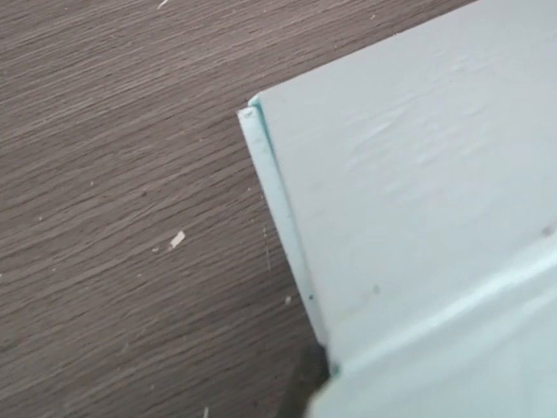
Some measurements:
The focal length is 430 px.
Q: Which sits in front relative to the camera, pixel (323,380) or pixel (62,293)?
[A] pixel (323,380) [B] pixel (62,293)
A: A
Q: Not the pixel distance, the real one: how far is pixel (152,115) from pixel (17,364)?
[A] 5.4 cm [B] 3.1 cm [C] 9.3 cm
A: C
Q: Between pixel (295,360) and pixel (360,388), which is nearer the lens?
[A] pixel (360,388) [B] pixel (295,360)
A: A
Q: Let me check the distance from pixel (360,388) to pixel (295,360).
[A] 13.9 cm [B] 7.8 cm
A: B
